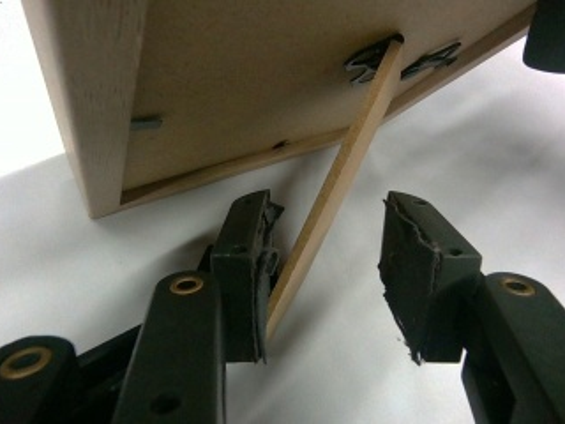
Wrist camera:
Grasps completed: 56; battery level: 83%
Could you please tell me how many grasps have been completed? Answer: 56 grasps have been completed.
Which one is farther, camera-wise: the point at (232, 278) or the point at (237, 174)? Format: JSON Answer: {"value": "point at (237, 174)"}
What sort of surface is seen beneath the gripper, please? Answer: A plain, whitish surface
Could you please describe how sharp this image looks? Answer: The image is a little soft and grainy, though the main shapes are still clear.
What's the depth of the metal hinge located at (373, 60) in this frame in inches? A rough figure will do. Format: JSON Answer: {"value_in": 4}
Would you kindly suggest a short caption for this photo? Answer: Gripper beside a thin wooden strip
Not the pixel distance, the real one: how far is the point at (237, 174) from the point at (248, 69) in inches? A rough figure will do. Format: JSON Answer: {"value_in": 3}
